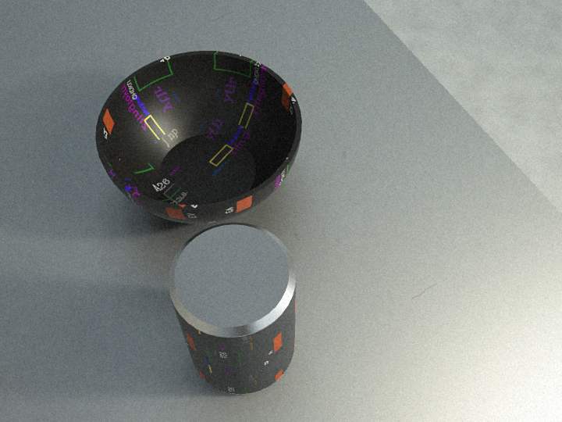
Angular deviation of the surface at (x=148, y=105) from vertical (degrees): 28
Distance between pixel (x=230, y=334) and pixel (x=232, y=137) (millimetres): 242
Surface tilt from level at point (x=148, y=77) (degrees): 82
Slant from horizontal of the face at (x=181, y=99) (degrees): 56
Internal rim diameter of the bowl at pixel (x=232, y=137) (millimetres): 147
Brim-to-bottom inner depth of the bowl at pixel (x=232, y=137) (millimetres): 61
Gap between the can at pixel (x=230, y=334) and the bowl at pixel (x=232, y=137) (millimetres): 38
